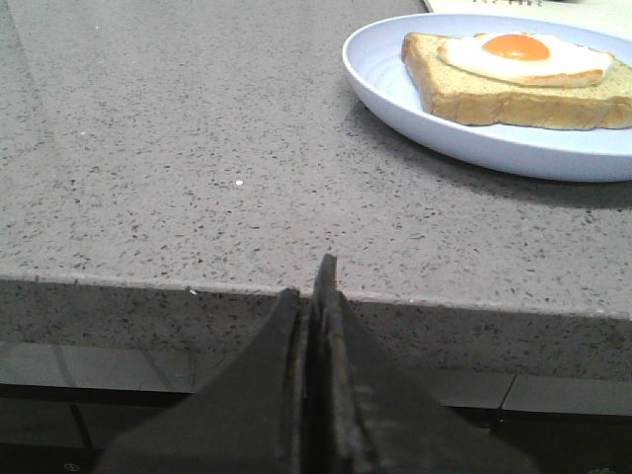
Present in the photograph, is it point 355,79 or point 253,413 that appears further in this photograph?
point 355,79

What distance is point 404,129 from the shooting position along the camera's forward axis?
0.827 ft

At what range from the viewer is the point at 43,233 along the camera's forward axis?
0.198 metres

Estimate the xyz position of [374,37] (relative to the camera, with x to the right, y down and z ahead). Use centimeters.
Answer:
(4.2, -12.8, 35.0)

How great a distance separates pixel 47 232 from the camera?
0.652 feet

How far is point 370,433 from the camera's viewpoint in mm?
62

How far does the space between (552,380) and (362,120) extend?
0.173m

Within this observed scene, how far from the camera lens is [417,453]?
5.8 cm

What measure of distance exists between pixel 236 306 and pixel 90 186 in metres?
0.101

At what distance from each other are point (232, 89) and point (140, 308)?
18.8cm

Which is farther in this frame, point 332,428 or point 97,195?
point 97,195

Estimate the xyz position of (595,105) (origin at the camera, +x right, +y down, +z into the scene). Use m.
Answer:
(0.157, -0.062, 0.275)

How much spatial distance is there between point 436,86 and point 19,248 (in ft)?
0.732

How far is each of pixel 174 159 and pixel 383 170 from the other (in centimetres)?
10.8

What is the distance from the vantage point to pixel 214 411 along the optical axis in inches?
2.57

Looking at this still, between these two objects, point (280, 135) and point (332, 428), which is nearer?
point (332, 428)

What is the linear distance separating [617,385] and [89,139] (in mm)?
275

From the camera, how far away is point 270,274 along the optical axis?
0.185 m

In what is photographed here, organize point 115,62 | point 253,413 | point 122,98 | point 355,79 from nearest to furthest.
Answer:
point 253,413, point 355,79, point 122,98, point 115,62

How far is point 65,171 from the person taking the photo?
0.774ft

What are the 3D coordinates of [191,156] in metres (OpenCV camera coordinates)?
(-0.066, -0.031, 0.253)

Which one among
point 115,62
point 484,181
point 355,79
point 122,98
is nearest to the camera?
point 484,181

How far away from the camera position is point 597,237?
213 mm
